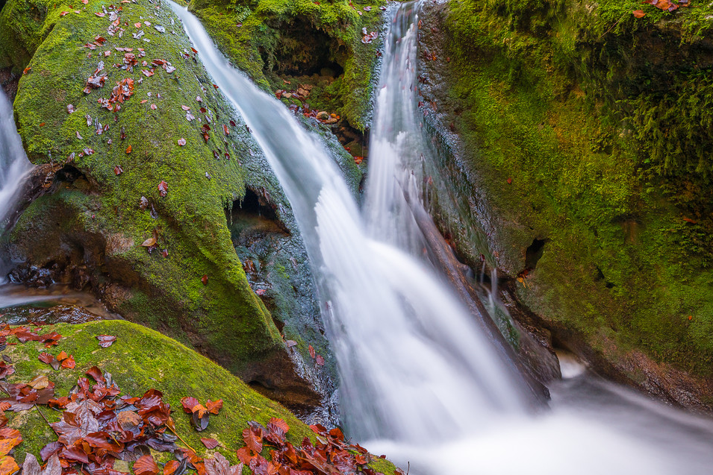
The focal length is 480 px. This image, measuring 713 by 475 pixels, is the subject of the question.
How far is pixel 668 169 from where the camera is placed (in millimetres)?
5480

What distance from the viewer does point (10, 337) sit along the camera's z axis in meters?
2.51

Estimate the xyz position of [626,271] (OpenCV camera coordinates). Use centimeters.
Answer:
(288, 29, 609)

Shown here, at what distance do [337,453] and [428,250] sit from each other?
3.78m

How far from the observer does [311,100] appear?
750 cm

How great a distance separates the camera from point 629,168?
577 cm

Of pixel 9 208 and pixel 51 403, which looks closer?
pixel 51 403

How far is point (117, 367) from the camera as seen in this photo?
2.46m

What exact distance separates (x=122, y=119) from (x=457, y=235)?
14.5 ft

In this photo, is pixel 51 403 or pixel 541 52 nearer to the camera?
pixel 51 403

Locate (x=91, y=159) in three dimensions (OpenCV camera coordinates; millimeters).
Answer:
(-2502, -733, 4091)

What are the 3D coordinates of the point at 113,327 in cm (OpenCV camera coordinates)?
(-148, 54, 277)

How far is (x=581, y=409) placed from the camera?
19.8 ft

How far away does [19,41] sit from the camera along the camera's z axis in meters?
5.37

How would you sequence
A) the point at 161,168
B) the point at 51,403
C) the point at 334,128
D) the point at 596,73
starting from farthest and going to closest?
the point at 334,128
the point at 596,73
the point at 161,168
the point at 51,403

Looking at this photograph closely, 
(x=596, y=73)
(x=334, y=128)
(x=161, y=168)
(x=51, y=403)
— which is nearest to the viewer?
(x=51, y=403)

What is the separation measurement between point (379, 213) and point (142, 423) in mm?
4722

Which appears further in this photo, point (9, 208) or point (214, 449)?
point (9, 208)

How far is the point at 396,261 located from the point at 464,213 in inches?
48.2

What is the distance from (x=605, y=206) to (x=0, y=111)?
748 cm

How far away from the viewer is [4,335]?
2553 mm

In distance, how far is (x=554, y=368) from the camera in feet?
21.0

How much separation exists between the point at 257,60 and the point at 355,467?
5.79m
